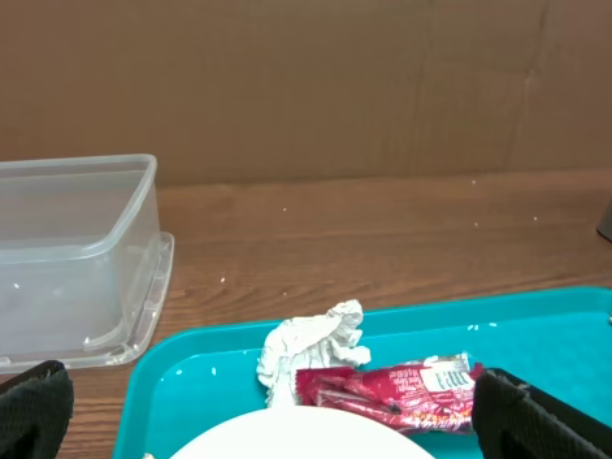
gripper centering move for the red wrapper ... 91 millimetres right, 142 millimetres down
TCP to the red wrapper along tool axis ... 129 millimetres
